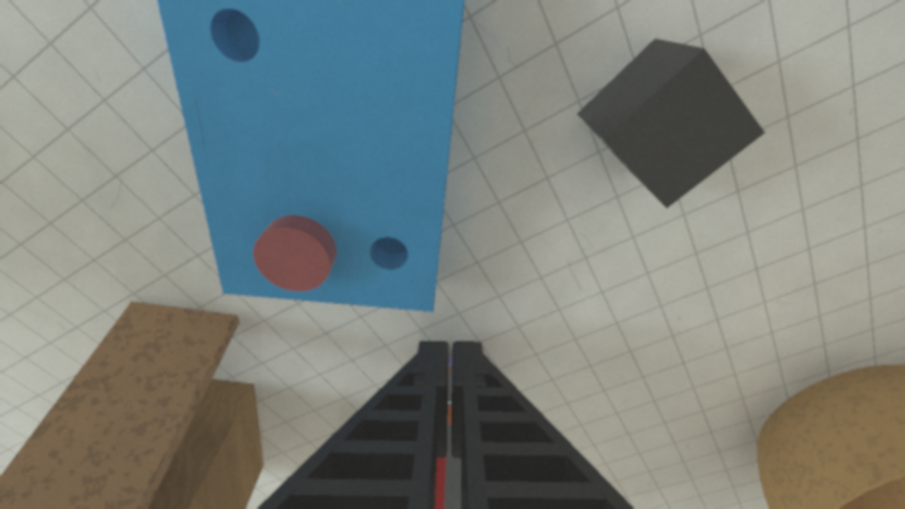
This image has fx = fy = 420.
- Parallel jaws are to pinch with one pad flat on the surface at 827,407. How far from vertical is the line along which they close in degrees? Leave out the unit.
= 71
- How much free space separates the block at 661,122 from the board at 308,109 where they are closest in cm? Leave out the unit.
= 3.8
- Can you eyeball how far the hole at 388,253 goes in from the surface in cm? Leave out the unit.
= 1.0
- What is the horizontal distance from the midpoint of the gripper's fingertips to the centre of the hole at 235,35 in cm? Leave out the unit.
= 9.2
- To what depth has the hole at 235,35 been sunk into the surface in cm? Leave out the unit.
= 0.8
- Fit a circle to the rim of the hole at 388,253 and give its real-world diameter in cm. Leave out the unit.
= 1.2
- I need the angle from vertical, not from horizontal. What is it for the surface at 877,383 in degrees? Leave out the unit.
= 22
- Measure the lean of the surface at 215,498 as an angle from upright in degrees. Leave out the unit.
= 0
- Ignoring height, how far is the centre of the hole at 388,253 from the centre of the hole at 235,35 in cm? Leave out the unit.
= 7.0
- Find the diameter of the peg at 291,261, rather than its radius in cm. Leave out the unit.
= 2.3
